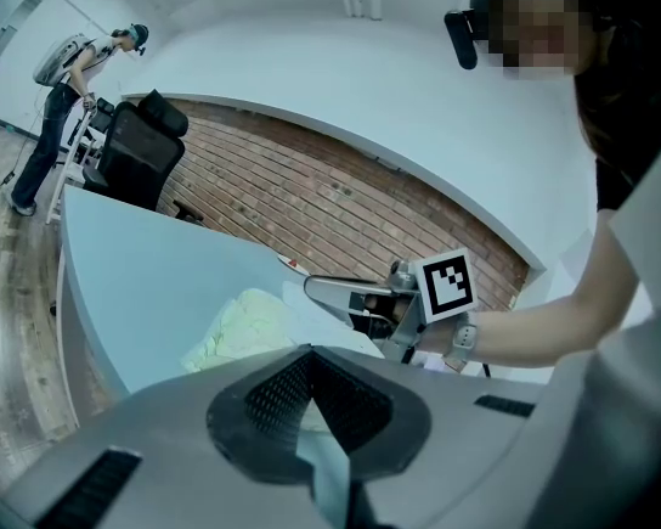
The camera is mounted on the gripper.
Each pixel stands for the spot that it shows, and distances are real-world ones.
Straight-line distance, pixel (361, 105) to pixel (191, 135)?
128.7 cm
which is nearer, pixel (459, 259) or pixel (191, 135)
pixel (459, 259)
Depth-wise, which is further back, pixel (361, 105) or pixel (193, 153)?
pixel (193, 153)
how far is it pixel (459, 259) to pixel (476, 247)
86.7 cm
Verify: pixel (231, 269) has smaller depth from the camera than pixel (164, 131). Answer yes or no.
yes
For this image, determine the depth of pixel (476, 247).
79.8 cm
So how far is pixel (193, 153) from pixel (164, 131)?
32.4 cm
